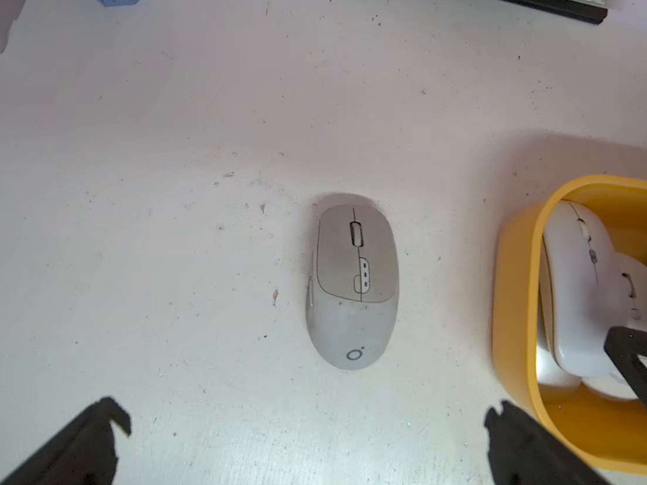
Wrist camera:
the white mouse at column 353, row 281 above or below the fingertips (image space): Above.
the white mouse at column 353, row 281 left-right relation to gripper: Right.
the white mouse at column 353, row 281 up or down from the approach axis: Down.
